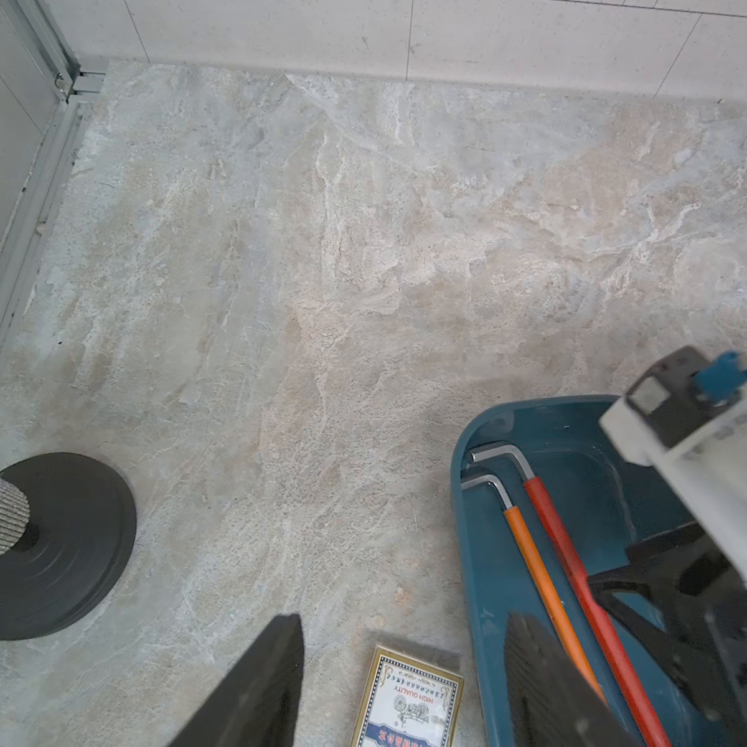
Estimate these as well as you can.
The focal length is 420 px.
- To line the hand up with the small card located at (413, 693), how far left or right, and how far up or down in inches? Answer in a sentence.
- Slide 0.1 in right and 7.2 in down.
- With 1 in more along my pointing direction, would I still be short of the small card located at (413, 693)? (yes/no)
- Yes
